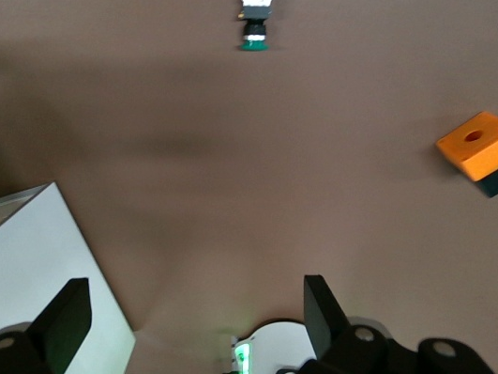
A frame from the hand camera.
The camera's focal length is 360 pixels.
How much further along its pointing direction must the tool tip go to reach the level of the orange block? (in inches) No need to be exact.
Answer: 11 inches
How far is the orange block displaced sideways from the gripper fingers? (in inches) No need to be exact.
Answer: Right 13 inches
